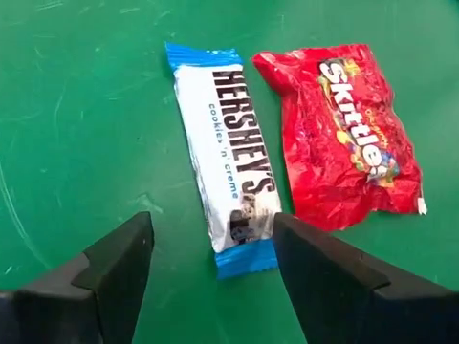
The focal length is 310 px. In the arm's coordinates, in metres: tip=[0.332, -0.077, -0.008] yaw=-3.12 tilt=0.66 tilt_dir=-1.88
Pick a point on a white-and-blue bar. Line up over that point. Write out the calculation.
White-and-blue bar: at (229, 158)
Going straight down, the gripper lands at: (216, 228)
Offset right in the picture ≈ 0.005 m
Offset up in the picture ≈ 0.025 m
Picture right, in the arm's axes = (cos(yaw), sin(yaw)) = (cos(-3.12), sin(-3.12)) = (-1.000, -0.022)
Picture up, in the arm's axes = (-sin(yaw), cos(yaw)) = (0.022, -1.000)
Move = offset right * picture right + offset up * picture up = 0.005 * (-1.000, -0.022) + 0.025 * (0.022, -1.000) = (-0.004, -0.025) m
Target = tip + move = (0.332, -0.077) + (-0.004, -0.025) = (0.328, -0.102) m
Distance to move = sqrt((-0.004)^2 + (-0.025)^2) = 0.025 m
Lined up before moving (within 0.02 m)? 0.025 >= 0.02, so no
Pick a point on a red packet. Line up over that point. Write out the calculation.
Red packet: at (343, 134)
Going straight down, the gripper lands at: (216, 228)
Offset right in the picture ≈ 0.053 m
Offset up in the picture ≈ 0.038 m
Picture right, in the arm's axes = (cos(yaw), sin(yaw)) = (cos(-3.12), sin(-3.12)) = (-1.000, -0.022)
Picture up, in the arm's axes = (-sin(yaw), cos(yaw)) = (0.022, -1.000)
Move = offset right * picture right + offset up * picture up = 0.053 * (-1.000, -0.022) + 0.038 * (0.022, -1.000) = (-0.052, -0.039) m
Target = tip + move = (0.332, -0.077) + (-0.052, -0.039) = (0.280, -0.116) m
Distance to move = sqrt((-0.052)^2 + (-0.039)^2) = 0.065 m
Lined up before moving (within 0.02 m)? 0.065 >= 0.02, so no
